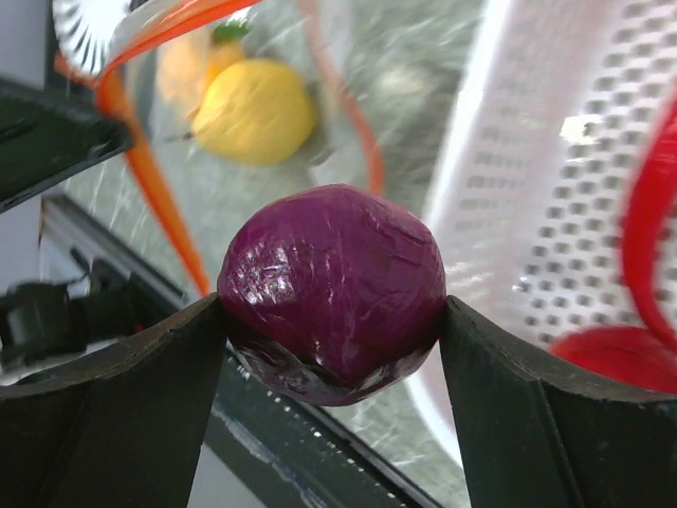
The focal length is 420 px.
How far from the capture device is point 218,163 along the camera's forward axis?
1.362 ft

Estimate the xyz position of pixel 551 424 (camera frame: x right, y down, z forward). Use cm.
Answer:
(3.2, 2.7, 6.5)

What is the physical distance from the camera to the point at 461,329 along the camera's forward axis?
11.6 centimetres

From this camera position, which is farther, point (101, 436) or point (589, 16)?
point (589, 16)

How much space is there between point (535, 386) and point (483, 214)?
0.518 ft

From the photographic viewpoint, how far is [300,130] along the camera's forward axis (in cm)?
29.9

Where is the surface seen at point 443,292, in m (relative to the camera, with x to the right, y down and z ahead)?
(0.030, 0.013, 0.129)

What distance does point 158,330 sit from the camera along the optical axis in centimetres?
10.5

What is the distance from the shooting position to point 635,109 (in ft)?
0.69

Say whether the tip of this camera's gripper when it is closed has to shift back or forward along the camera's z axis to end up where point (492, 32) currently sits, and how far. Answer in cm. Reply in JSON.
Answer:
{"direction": "forward", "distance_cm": 2.2}

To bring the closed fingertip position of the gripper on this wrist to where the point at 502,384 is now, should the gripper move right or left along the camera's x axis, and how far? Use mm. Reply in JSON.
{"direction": "right", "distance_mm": 37}

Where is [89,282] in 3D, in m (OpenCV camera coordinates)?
(-0.362, 0.043, 0.579)

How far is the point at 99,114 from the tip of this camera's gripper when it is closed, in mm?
128

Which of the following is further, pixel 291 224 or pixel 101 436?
pixel 291 224

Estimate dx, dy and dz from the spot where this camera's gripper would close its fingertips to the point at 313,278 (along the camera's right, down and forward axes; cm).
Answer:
(-0.4, -1.1, -3.4)

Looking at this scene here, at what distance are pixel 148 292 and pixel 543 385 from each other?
0.53 m

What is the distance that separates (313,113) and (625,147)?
0.21 m

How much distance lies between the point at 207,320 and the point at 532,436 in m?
0.09

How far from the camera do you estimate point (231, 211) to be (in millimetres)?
411

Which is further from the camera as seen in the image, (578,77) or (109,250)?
(109,250)

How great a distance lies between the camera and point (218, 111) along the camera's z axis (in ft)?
0.90

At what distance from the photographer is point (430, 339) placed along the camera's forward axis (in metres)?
0.13

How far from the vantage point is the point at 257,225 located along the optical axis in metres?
0.12

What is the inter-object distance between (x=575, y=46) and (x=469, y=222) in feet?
0.37

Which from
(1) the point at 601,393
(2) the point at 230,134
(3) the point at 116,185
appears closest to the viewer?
(1) the point at 601,393

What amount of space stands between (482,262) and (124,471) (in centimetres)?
19.7

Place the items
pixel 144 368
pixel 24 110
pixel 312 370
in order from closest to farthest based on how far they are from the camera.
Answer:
pixel 144 368
pixel 312 370
pixel 24 110
